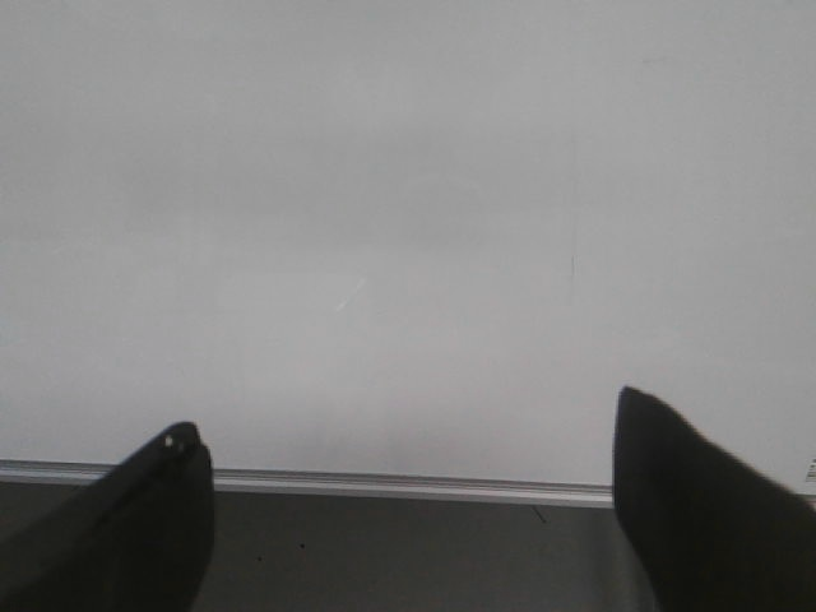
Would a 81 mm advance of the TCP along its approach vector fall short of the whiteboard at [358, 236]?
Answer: Yes.
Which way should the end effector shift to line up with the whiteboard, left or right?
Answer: That's left.
